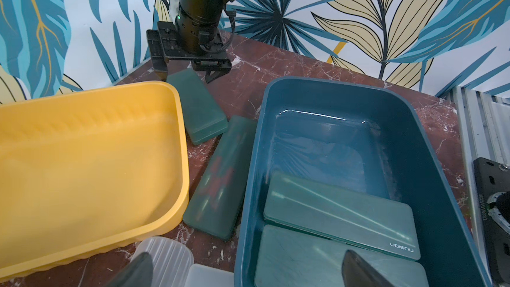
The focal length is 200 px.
[request] Which is closer, the blue storage box at pixel (341,134) or the teal storage box at pixel (369,221), to the gripper fingertips?
[reply] The teal storage box.
[request] Tool tip moves 45 centimeters along its heading. Still short of the yellow tray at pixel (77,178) afterwards?
[reply] Nope.
[request] Lateral shift needed to align the end effector with the yellow tray?
[reply] Left by 27.1 centimeters.
